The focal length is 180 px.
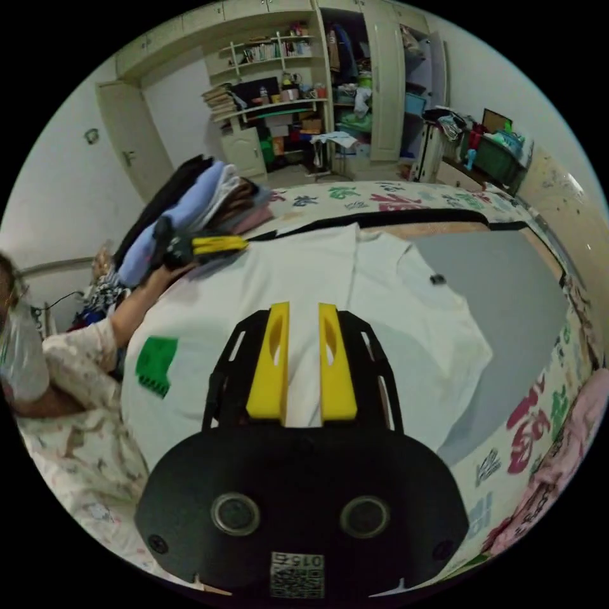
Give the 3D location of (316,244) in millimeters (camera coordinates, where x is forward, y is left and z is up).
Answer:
(529, -50, 199)

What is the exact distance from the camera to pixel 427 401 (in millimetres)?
278

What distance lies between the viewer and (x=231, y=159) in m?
2.22

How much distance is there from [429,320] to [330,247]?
0.34 meters

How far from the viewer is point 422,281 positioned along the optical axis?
0.43 m

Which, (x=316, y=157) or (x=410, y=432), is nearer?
(x=410, y=432)

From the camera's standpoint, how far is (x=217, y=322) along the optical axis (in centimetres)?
41.2

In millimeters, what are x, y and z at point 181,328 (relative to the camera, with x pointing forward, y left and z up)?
(413, 316, -52)

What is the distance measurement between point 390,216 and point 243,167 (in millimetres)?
3038

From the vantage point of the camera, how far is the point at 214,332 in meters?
0.40

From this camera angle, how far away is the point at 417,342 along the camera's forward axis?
345mm

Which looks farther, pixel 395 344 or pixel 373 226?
pixel 373 226

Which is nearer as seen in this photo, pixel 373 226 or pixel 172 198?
pixel 172 198

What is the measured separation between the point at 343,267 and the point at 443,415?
43.1cm

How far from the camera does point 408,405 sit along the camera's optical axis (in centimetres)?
28.2

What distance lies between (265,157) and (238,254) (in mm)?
3238

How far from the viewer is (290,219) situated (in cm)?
65.6

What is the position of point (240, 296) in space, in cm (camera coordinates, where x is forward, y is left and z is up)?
(44.5, 15.6, 3.3)

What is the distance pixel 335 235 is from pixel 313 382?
1.415 ft

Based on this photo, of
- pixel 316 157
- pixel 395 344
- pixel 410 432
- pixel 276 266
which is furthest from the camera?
pixel 316 157

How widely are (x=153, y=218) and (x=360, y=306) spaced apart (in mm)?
684

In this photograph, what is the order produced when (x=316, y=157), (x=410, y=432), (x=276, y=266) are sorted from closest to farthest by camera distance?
(x=410, y=432) < (x=276, y=266) < (x=316, y=157)

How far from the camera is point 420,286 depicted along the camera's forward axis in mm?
419
